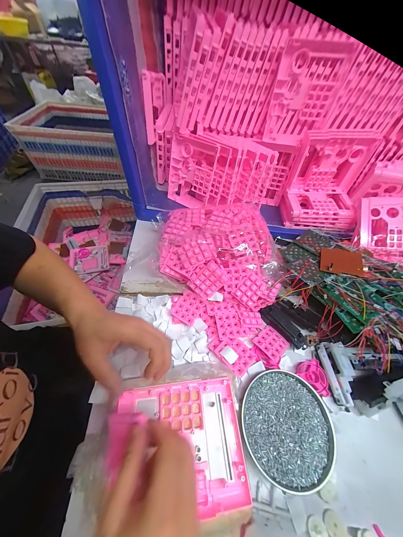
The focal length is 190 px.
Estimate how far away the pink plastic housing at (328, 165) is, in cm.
46.5
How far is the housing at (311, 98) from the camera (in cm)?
40.5
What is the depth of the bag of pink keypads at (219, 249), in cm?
39.4
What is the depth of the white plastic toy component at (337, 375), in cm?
32.0
